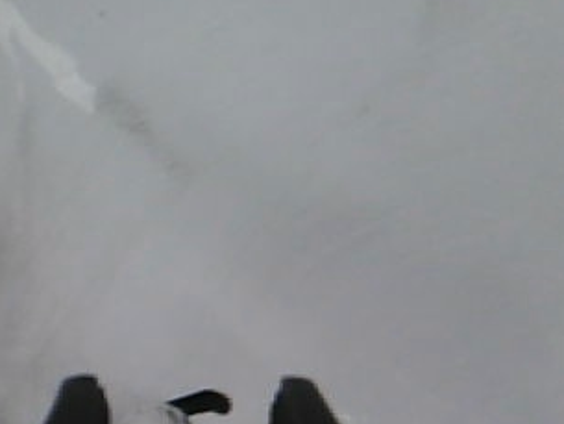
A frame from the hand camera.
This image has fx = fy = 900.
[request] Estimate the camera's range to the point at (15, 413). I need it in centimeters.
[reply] 19.2 cm.
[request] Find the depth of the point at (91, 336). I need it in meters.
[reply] 0.191 m.
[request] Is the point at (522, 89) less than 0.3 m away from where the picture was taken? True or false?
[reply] True.
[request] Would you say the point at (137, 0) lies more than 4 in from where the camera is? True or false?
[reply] True.
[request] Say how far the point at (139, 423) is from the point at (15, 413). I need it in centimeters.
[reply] 10.5 cm.
